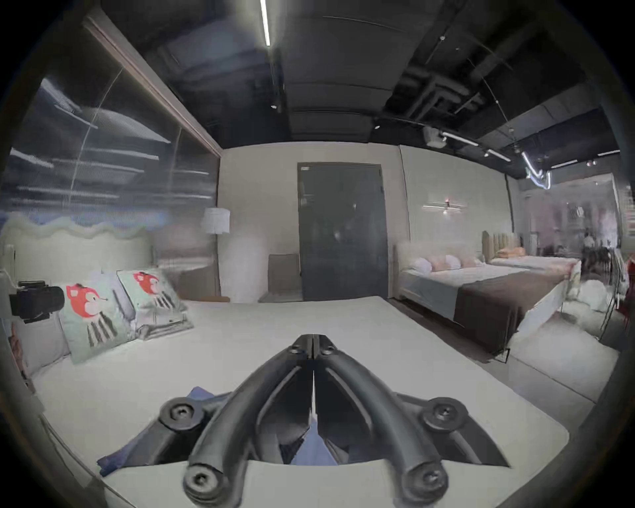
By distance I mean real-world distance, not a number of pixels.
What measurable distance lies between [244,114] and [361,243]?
3.301m

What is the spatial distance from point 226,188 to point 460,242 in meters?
4.448

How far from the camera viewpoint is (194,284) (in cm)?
208.4

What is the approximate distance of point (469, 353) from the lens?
1.117 m

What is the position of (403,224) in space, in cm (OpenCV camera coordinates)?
(148.2, -52.0, 298.5)

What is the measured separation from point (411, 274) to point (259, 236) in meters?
2.369

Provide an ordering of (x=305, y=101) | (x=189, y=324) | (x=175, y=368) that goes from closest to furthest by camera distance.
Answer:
(x=175, y=368)
(x=189, y=324)
(x=305, y=101)

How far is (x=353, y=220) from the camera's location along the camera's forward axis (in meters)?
2.954

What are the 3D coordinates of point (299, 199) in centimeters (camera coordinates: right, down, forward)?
(-28.8, -87.6, 289.8)

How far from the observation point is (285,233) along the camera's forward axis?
2.889 m

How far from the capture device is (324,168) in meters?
2.902

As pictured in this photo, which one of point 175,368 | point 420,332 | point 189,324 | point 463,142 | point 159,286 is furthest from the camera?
point 463,142

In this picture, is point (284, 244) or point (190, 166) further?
point (284, 244)

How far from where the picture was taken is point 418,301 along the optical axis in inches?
86.90

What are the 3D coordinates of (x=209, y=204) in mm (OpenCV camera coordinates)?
(-1694, -791, 2570)

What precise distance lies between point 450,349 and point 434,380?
0.682 feet

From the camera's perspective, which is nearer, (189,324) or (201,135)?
(189,324)

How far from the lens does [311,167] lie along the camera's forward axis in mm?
2891

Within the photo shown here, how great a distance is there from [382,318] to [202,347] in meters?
0.893

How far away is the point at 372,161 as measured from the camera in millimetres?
2932

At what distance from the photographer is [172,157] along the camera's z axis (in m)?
1.553

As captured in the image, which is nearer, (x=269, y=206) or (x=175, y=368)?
(x=175, y=368)

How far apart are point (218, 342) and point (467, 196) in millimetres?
4572
